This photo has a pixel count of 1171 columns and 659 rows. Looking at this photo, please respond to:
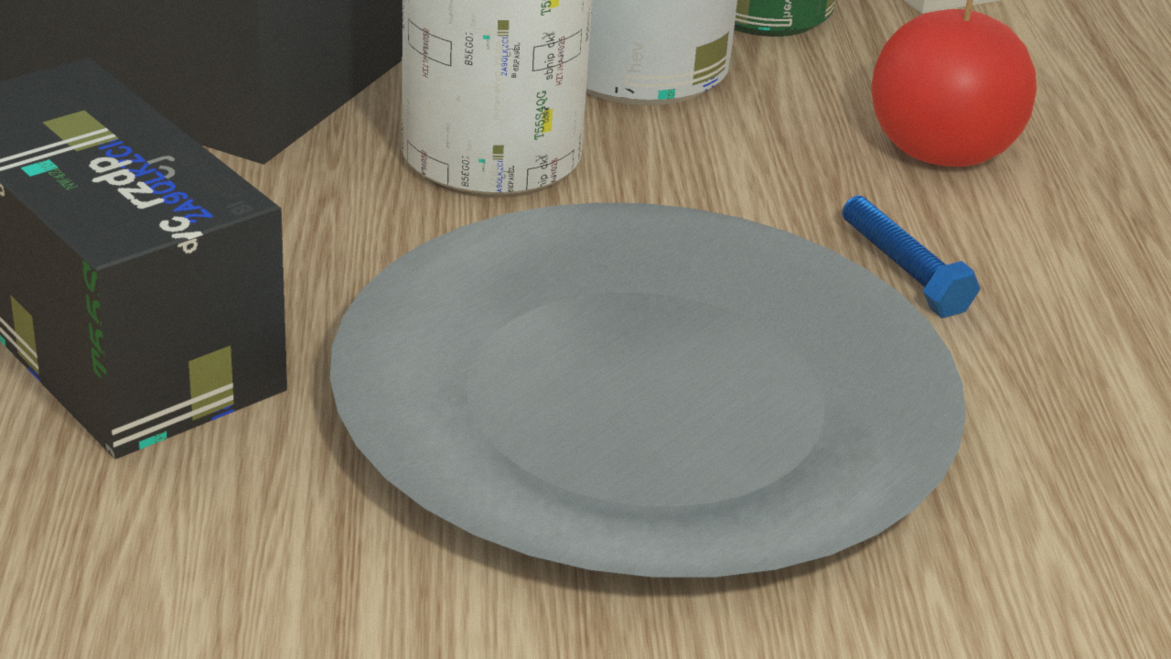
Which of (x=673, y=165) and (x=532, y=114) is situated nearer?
(x=532, y=114)

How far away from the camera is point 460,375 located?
65.4 cm

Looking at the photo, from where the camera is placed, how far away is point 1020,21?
3.058ft

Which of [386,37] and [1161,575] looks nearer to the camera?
[1161,575]

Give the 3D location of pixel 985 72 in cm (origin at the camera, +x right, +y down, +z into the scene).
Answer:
(16.0, -10.3, 76.6)

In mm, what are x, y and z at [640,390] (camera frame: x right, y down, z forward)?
(19, 21, 655)

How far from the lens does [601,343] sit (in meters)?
0.677

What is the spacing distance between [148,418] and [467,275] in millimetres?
135

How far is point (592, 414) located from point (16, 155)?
20.7 cm

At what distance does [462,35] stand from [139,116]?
0.435 feet

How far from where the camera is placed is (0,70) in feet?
2.669

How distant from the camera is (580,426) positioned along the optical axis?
2.088 ft

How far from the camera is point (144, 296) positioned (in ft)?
1.930

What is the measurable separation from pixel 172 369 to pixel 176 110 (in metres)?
0.201

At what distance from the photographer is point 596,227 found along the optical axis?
28.51 inches

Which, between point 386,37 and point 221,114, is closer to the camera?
point 221,114

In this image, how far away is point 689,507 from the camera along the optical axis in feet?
1.982
